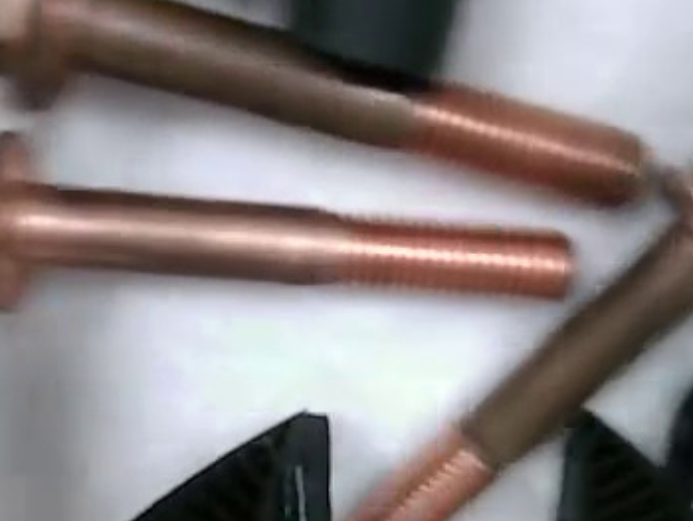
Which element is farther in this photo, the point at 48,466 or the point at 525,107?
the point at 48,466

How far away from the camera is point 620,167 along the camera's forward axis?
4.20 inches

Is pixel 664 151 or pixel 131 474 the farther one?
pixel 131 474

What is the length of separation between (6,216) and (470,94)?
0.189 feet

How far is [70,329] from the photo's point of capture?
127 mm

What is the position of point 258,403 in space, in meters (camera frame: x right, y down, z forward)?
(-0.013, 0.020, 0.128)

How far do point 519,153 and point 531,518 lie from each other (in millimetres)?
55

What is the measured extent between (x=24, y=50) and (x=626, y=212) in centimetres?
7.5

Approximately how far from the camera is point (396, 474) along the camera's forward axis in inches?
5.03

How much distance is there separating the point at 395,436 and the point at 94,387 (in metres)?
0.044

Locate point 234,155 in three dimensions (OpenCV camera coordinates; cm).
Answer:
(-1.4, -1.4, 11.7)

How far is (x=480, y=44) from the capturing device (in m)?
0.108

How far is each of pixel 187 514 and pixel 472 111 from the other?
59 millimetres

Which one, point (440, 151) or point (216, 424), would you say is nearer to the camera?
point (440, 151)

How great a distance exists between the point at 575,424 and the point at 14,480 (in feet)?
0.270

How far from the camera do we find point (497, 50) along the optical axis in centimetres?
10.8

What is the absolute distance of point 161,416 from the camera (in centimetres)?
13.0

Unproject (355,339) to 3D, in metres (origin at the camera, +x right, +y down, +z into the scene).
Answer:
(0.001, 0.011, 0.124)

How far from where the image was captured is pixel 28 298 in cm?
12.5

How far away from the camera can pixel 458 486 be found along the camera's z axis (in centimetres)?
12.2

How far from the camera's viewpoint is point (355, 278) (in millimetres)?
114
